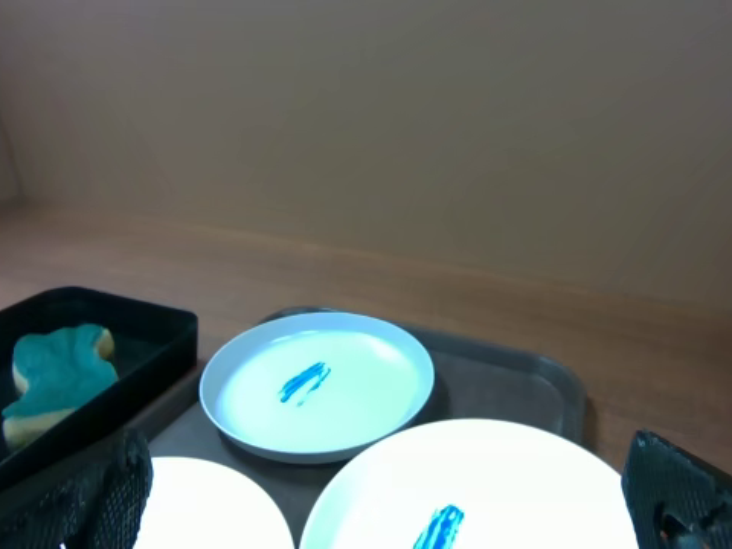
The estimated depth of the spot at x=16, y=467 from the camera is 0.303 metres.
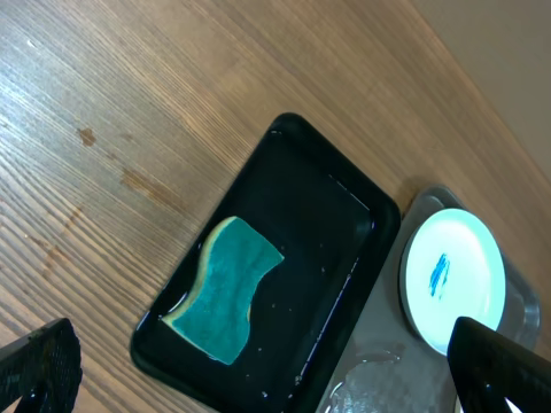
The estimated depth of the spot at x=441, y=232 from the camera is 0.488 metres.
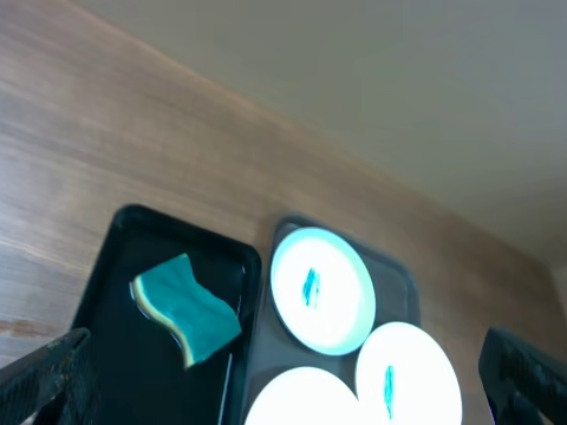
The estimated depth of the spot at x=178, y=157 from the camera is 0.537 metres.
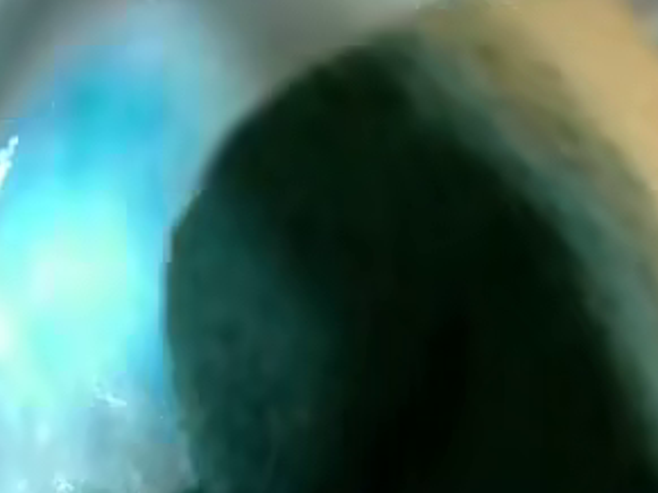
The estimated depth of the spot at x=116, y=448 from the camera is 0.086 metres.
